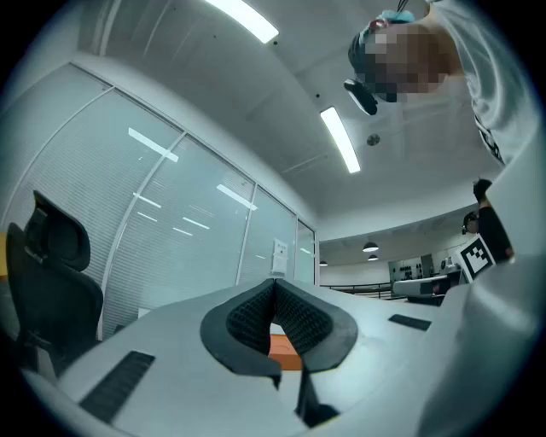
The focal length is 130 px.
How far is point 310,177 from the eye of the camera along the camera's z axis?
3.384 m

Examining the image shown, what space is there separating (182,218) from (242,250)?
2.457 ft

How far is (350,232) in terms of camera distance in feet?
9.859

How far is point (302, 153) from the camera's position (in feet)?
9.120

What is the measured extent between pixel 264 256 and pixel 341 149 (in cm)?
202.6

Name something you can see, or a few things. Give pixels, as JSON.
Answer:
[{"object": "orange box", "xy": [286, 349]}]

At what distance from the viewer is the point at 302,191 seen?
3.301m

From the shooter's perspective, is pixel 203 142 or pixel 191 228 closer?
pixel 191 228

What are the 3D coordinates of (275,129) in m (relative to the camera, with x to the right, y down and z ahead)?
(0.041, -1.799, 2.328)

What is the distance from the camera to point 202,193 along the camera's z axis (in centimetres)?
125.4

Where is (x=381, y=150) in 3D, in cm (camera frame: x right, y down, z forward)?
(254.4, -157.8, 230.8)

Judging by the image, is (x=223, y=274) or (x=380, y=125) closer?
(x=223, y=274)

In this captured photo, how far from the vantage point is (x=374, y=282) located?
5.696 meters

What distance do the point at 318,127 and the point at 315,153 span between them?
620 millimetres

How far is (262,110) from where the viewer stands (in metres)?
1.998

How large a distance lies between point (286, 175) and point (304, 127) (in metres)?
1.081

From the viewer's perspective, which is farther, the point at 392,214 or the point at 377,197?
the point at 377,197

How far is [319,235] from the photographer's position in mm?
3503
